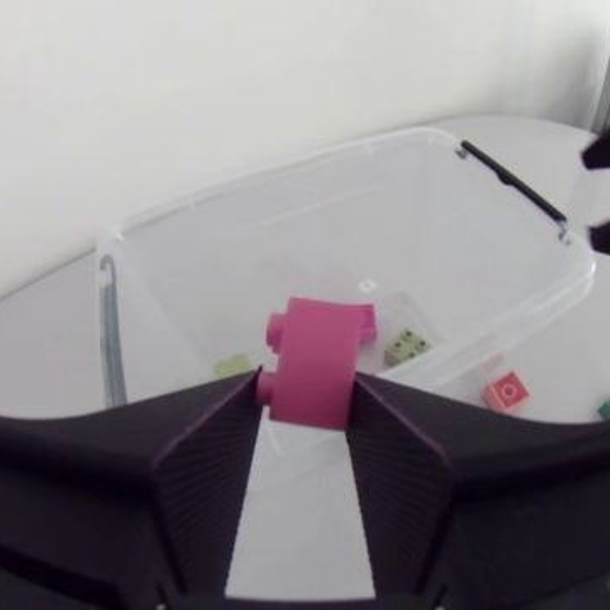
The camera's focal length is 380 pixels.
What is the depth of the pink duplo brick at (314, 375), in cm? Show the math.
Actual size ≈ 3.4 cm
Endpoints: (307, 426), (326, 301)
Size in the image = √((326 − 307)² + (426 − 301)²) = 126 px
Distance from the camera = focal length × actual size / size in the image = 380 × 3.4 / 126 = 10.3 cm
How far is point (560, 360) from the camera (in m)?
0.324
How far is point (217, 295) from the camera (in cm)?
31.3
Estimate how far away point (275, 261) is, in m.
0.317
